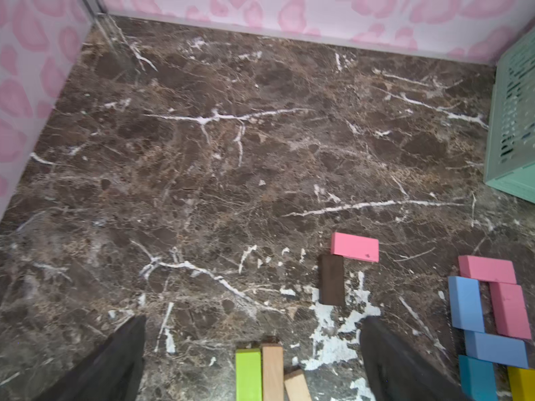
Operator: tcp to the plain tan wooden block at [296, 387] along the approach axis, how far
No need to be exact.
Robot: 3 in
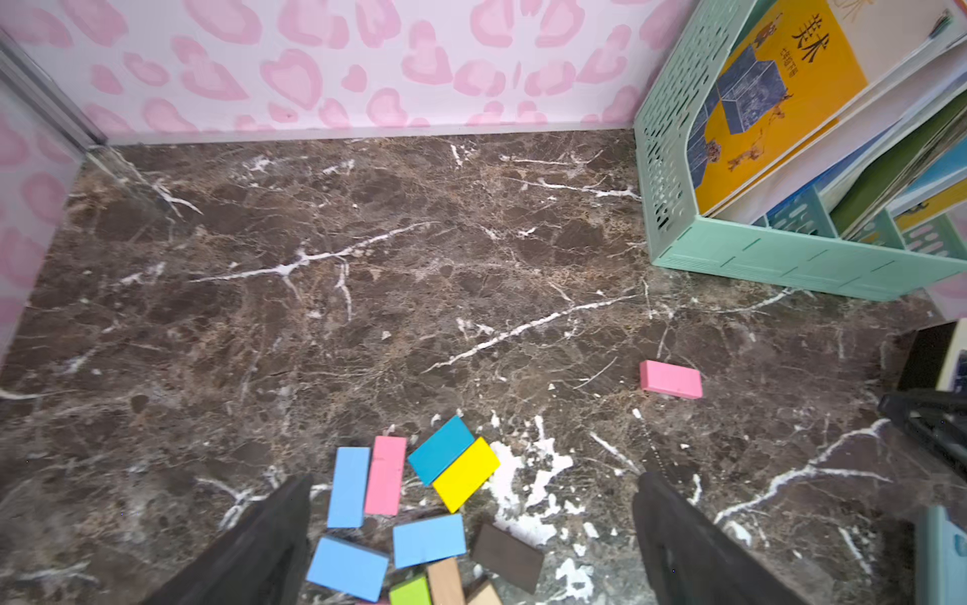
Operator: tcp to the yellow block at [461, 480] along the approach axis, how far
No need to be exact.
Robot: 6 in
